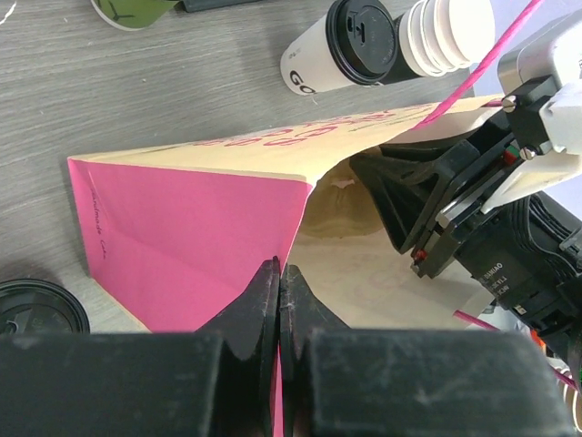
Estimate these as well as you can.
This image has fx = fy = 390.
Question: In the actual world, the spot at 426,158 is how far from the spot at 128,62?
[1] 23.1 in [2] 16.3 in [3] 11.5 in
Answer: 3

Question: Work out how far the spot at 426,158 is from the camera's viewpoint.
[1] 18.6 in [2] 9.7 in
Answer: 2

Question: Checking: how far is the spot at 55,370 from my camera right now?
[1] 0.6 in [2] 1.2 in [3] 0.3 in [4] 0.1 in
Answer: 2

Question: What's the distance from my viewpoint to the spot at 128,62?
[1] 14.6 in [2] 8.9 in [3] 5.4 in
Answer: 1

